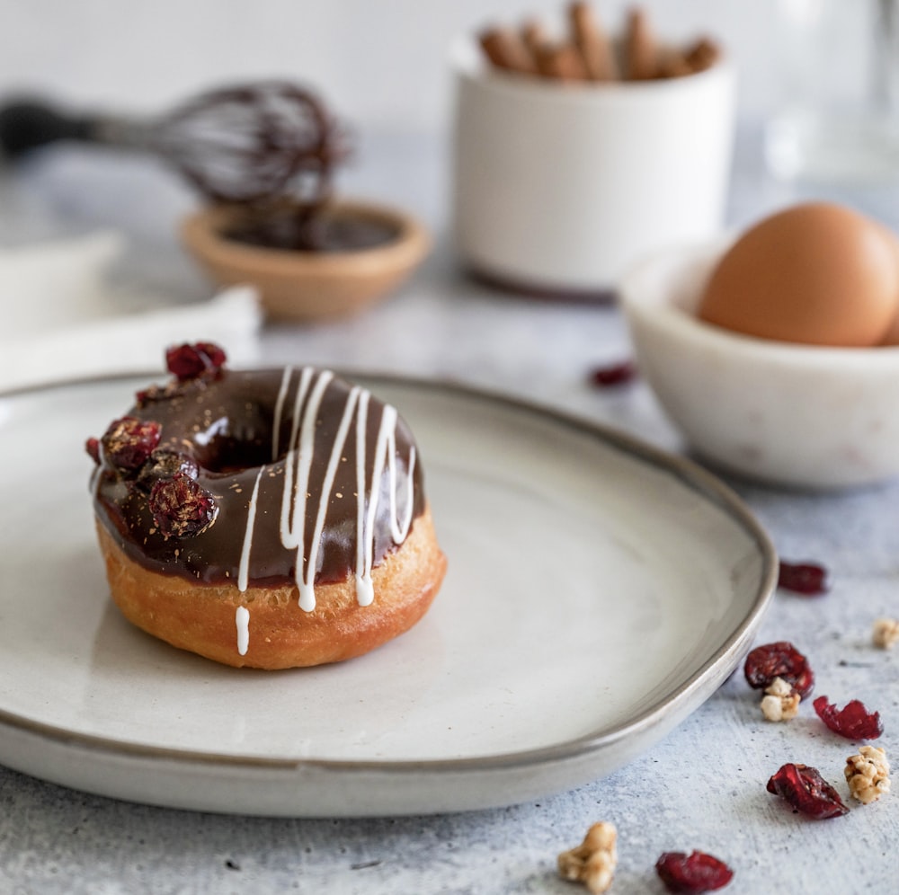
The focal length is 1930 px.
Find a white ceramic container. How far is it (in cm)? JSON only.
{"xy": [583, 171], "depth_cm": 65.4}
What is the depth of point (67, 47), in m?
0.85
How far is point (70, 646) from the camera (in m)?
0.42
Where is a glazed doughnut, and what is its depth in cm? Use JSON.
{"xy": [264, 515], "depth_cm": 41.6}
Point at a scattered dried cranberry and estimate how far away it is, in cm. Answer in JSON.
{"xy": [806, 792], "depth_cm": 39.6}
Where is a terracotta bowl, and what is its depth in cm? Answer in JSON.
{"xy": [308, 269], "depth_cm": 63.1}
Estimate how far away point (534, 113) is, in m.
0.65
